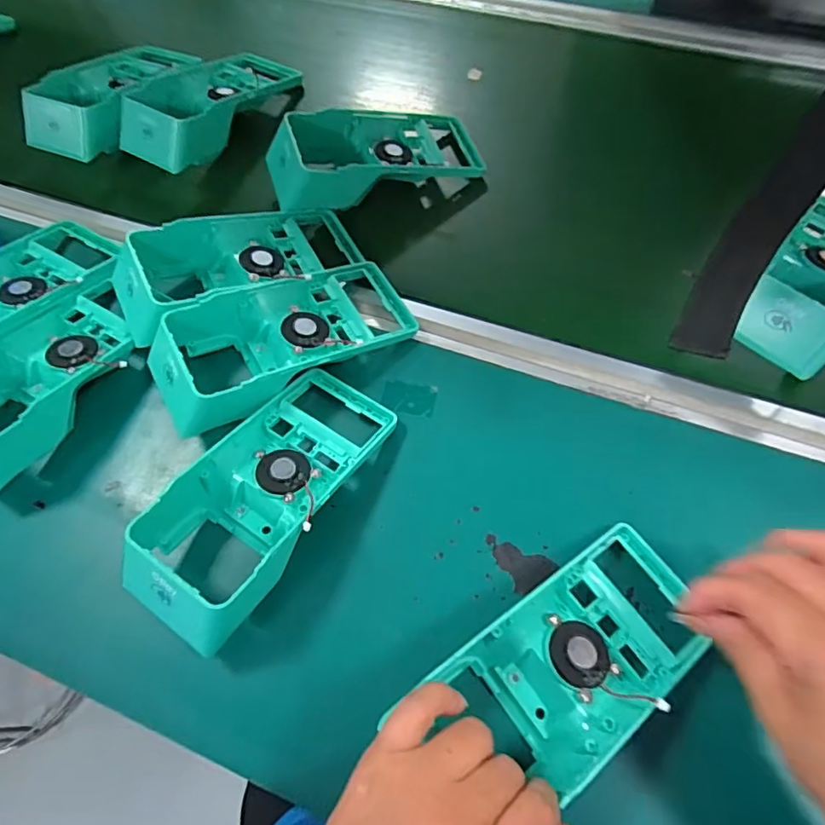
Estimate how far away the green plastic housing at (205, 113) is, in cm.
54.0
